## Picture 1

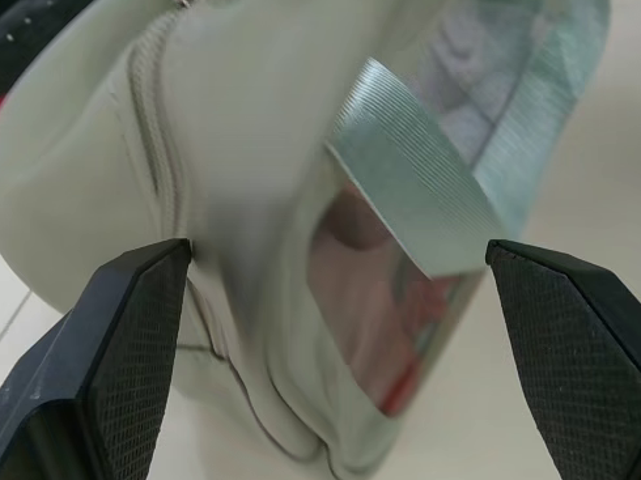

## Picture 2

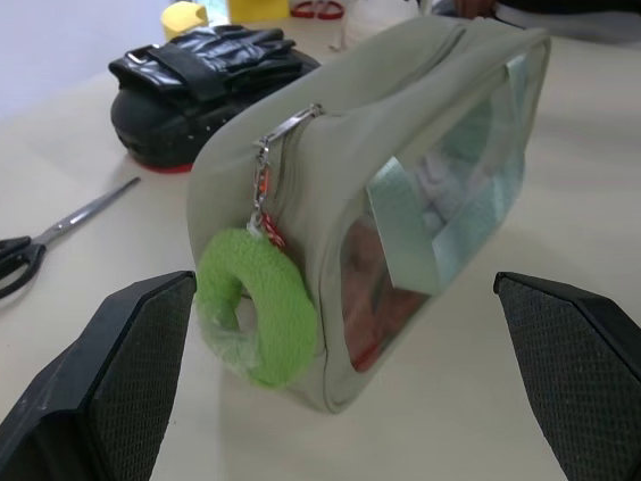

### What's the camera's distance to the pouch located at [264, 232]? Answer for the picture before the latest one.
9.7cm

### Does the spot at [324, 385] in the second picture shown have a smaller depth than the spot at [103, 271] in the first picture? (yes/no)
no

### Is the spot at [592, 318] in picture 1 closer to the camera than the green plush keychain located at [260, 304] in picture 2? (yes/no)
yes

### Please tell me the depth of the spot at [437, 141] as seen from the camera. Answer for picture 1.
11.1cm

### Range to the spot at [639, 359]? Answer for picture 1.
6.5cm

